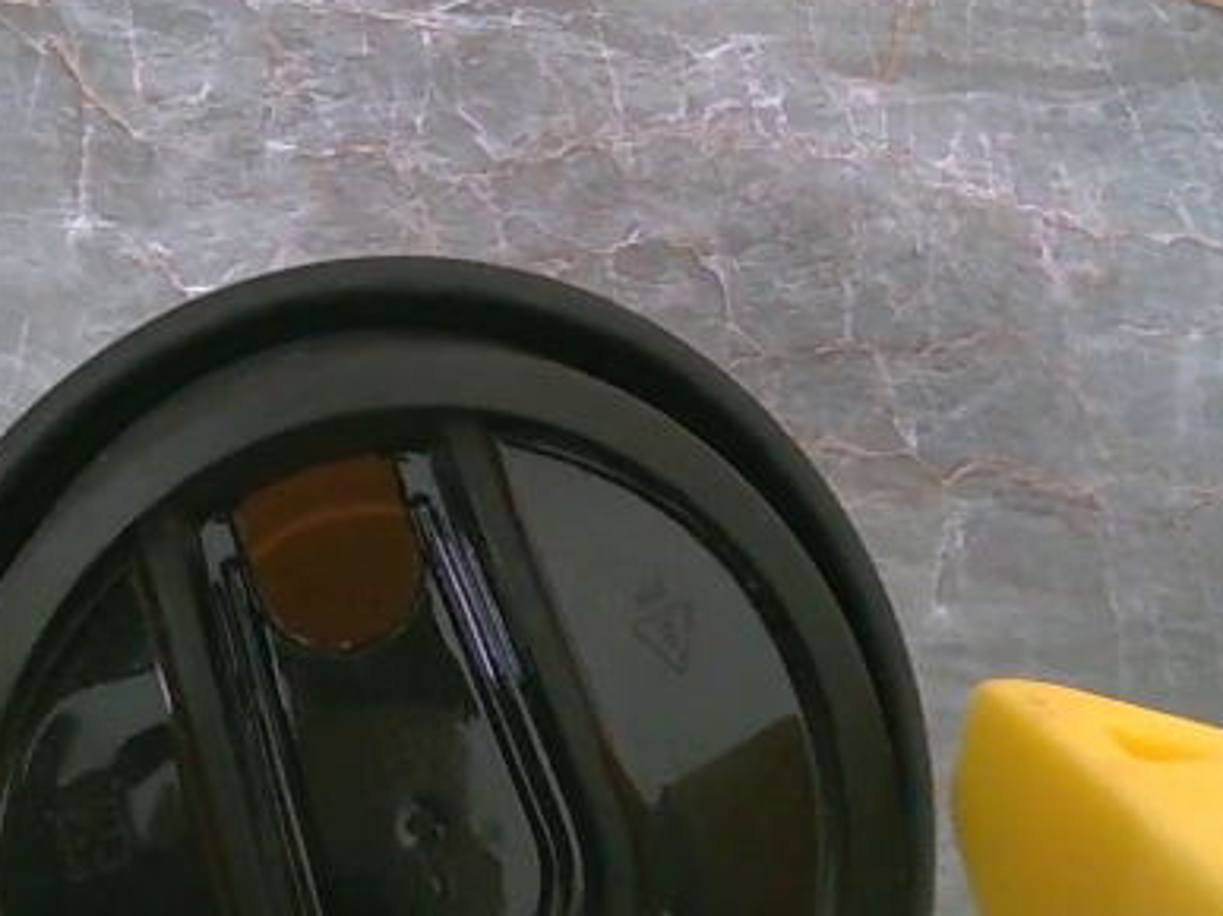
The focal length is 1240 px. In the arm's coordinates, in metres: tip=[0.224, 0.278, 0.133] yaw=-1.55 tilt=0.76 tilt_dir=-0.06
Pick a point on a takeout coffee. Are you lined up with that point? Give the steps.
Takeout coffee: at (406, 630)
Spot straight below the gripper: (440, 728)
Error right in the image: about -0.003 m
Error up in the image: about 0.008 m
Image right, in the arm's axes = (cos(yaw), sin(yaw)) = (cos(-1.55), sin(-1.55)) = (0.021, -1.000)
Image up, in the arm's axes = (-sin(yaw), cos(yaw)) = (1.000, 0.021)
Move = error right * image right + error up * image up = -0.003 * (0.021, -1.000) + 0.008 * (1.000, 0.021) = (0.008, 0.003) m
Target = tip + move = (0.224, 0.278) + (0.008, 0.003) = (0.232, 0.281) m
Length of the move = sqrt(0.008^2 + 0.003^2) = 0.009 m
Lined up (within 0.02 m)? 0.009 < 0.02, so yes
